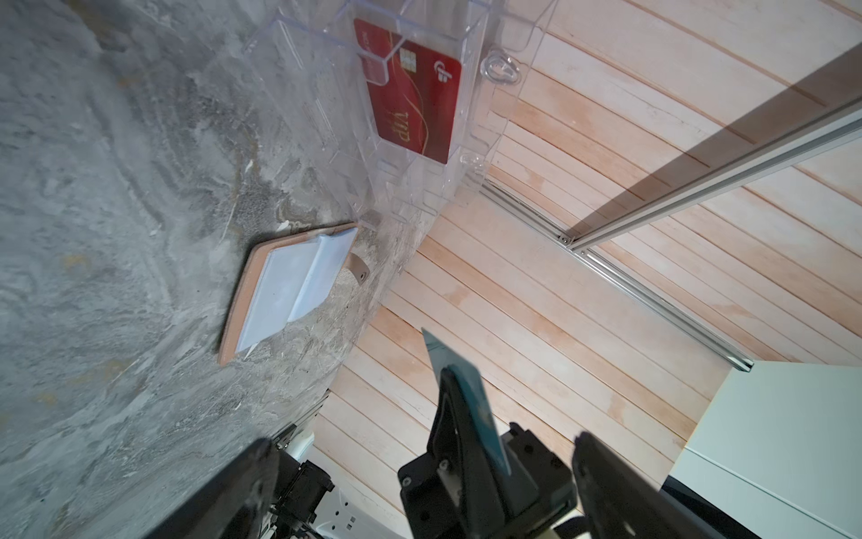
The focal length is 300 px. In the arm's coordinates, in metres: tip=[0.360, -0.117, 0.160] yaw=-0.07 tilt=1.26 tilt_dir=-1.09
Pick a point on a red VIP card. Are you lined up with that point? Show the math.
Red VIP card: pixel (429, 98)
Where the gripper would land if it went straight down: (80, 209)
Error right in the picture ≈ 0.137 m
Error up in the picture ≈ -0.057 m (measured in the arm's xy plane; from this camera angle, the point appears above the landing spot)
Picture right, in the arm's axes = (cos(yaw), sin(yaw)) = (cos(-0.07), sin(-0.07)) = (0.998, -0.070)
Picture up, in the arm's axes = (-sin(yaw), cos(yaw)) = (0.070, 0.998)
Move = error right × picture right + error up × picture up = 0.137 × (0.998, -0.070) + (-0.057) × (0.070, 0.998) = (0.133, -0.066) m
New position = tip + move = (0.360, -0.117) + (0.133, -0.066) = (0.493, -0.183) m
Length of the move = √(0.133² + (-0.066)²) = 0.148 m
Lined up (within 0.02 m)? 0.148 ≥ 0.02, so no
